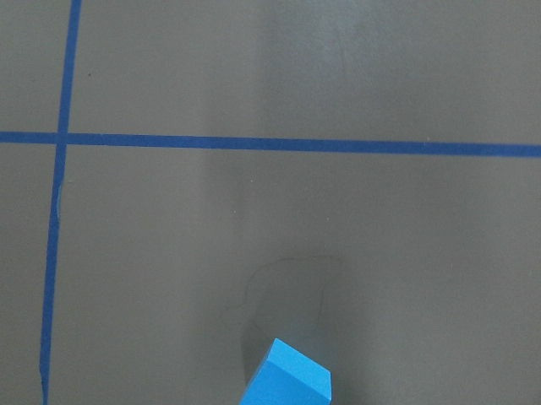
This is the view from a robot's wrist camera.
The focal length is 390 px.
Input: what depth is the spot at pixel x=101, y=164 at
Output: Approx. 0.339 metres
Input: From the viewpoint of this shot, is the spot at pixel x=218, y=72 under 0.2 metres away?
Output: No
Input: Given 0.2 metres, is the spot at pixel x=175, y=392 nearer the camera than that?
Output: No
Input: please estimate depth for the spot at pixel x=322, y=165
Output: Approx. 0.313 metres
Input: Can you estimate how far the spot at pixel x=101, y=164 is from the spot at pixel x=175, y=392?
Output: Approx. 0.202 metres
Input: the depth at the spot at pixel x=146, y=51?
Output: Approx. 0.339 metres
Input: Say how far the spot at pixel x=337, y=288 is from the spot at pixel x=416, y=366.
Output: Approx. 0.082 metres
